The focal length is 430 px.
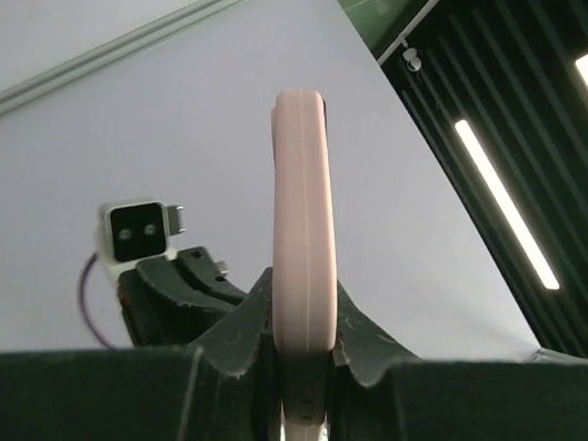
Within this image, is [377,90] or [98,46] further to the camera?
[377,90]

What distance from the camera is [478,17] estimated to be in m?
2.040

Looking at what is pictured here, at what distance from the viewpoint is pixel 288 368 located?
0.089m

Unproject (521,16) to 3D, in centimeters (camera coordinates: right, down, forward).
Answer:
(100.2, -90.0, 185.5)

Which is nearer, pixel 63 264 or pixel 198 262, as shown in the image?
pixel 198 262

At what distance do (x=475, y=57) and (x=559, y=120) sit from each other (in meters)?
0.524

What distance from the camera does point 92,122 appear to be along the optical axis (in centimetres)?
84.3

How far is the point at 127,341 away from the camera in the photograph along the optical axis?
2.679ft

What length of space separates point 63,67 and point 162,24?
0.662 feet

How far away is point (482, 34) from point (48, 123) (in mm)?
2021

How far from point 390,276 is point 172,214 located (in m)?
0.653

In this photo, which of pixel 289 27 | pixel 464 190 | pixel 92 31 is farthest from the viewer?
pixel 464 190

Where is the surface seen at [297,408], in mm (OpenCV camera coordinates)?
(1, 42, 97)

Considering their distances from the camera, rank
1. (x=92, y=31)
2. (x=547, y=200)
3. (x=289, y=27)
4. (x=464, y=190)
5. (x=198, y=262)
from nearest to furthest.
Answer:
1. (x=198, y=262)
2. (x=92, y=31)
3. (x=289, y=27)
4. (x=547, y=200)
5. (x=464, y=190)

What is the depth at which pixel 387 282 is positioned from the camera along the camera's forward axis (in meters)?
0.909

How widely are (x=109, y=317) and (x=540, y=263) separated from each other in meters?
2.431

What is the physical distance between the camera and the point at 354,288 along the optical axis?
0.898 meters

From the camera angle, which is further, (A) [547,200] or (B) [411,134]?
(A) [547,200]

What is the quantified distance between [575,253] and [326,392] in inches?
102.35

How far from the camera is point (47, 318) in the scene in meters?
0.797

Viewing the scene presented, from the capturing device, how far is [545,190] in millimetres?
2187

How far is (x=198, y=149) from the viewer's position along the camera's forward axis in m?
0.870

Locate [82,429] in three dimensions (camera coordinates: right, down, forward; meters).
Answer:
(-0.015, 0.015, 0.032)
